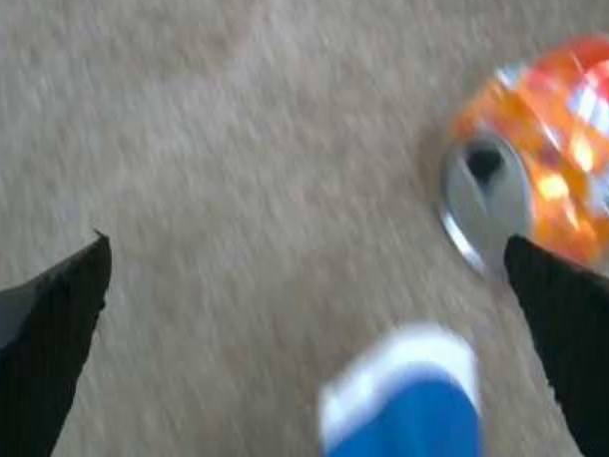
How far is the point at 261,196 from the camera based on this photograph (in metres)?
0.261

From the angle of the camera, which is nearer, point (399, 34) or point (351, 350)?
point (351, 350)

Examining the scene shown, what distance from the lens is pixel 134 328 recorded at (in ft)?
0.726

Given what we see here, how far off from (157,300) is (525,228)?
0.172m

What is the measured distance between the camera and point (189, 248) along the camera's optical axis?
242 millimetres

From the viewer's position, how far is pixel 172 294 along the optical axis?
23.1 cm

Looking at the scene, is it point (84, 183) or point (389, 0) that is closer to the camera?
point (84, 183)

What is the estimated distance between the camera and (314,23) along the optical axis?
0.318 m

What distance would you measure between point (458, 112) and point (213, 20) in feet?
0.517

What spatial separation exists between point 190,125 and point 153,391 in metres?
0.115

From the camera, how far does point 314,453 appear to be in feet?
0.703

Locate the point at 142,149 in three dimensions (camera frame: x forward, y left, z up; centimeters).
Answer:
(26.0, 8.8, 3.2)

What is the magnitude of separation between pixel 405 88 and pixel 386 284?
0.105 meters

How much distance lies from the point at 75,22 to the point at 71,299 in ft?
0.756

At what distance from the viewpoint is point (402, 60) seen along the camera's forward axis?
31.8cm

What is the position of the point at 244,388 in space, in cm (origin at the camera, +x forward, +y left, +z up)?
(22.0, 2.8, -5.5)

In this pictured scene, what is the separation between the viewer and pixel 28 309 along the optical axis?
85 mm

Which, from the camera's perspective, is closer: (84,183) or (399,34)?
(84,183)

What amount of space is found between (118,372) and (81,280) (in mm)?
119

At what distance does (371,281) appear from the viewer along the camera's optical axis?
0.252 meters

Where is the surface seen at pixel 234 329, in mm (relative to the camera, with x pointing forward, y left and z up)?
(230, 34, -36)
